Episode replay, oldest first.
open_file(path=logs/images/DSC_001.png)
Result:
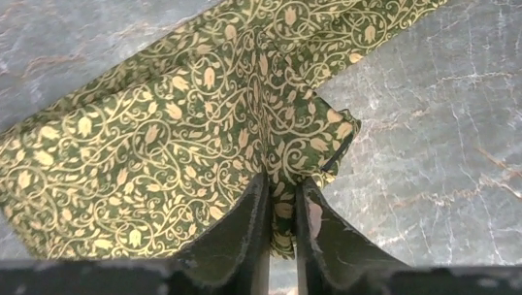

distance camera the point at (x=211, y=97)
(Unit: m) 0.196
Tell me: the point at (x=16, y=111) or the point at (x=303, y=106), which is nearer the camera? point at (x=303, y=106)
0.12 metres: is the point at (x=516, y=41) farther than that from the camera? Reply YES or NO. YES
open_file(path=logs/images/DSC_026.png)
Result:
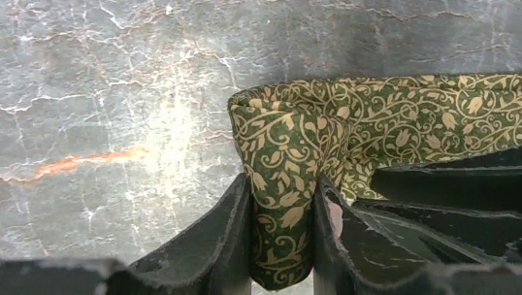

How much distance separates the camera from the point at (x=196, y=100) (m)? 0.189
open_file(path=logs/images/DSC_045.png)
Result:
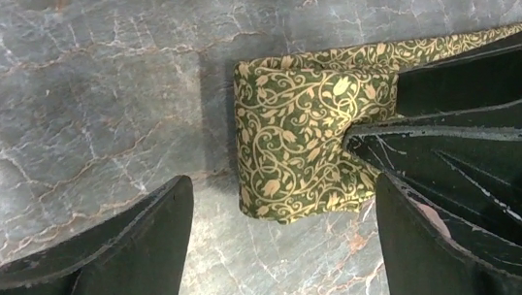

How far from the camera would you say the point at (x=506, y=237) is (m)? 0.150
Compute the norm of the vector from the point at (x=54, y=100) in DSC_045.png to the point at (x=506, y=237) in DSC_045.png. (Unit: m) 0.172
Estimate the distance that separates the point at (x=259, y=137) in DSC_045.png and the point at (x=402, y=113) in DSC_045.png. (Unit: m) 0.074
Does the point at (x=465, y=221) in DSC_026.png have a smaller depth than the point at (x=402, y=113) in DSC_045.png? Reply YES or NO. YES
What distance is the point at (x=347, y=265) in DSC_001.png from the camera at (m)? 0.074
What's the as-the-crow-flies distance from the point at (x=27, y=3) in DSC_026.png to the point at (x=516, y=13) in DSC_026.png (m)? 0.214
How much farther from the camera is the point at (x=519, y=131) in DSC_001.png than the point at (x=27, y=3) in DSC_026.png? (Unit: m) 0.039
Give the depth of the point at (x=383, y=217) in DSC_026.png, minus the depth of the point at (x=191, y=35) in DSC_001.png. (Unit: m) -0.053
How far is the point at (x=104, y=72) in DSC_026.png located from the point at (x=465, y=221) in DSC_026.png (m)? 0.154
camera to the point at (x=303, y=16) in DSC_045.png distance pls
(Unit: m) 0.197
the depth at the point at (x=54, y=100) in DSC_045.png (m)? 0.154
